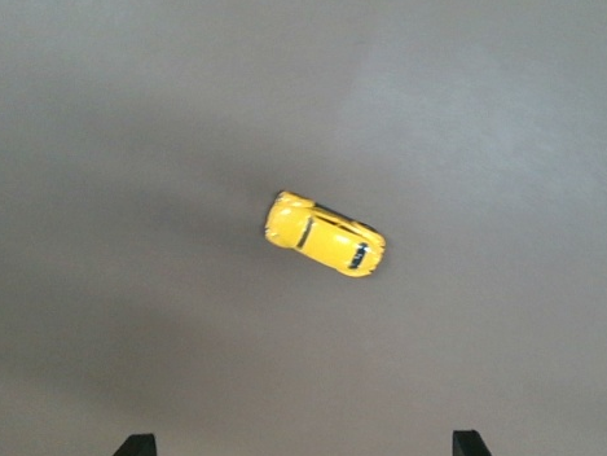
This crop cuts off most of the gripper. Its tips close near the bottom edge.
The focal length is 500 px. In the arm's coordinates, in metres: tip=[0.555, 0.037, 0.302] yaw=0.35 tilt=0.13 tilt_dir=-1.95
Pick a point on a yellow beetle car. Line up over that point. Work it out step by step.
Yellow beetle car: at (300, 224)
Where the gripper would land: (351, 259)
Offset right in the picture ≈ -0.043 m
Offset up in the picture ≈ 0.029 m
Picture right, in the arm's axes = (cos(yaw), sin(yaw)) = (cos(0.35), sin(0.35)) = (0.939, 0.343)
Picture up, in the arm's axes = (-sin(yaw), cos(yaw)) = (-0.343, 0.939)
Move = offset right × picture right + offset up × picture up = -0.043 × (0.939, 0.343) + 0.029 × (-0.343, 0.939) = (-0.050, 0.012) m
Target = tip + move = (0.555, 0.037) + (-0.050, 0.012) = (0.505, 0.049) m
Distance to move = √((-0.050)² + 0.012²) = 0.051 m
Lined up before the move (within 0.02 m)? 0.051 ≥ 0.02, so no
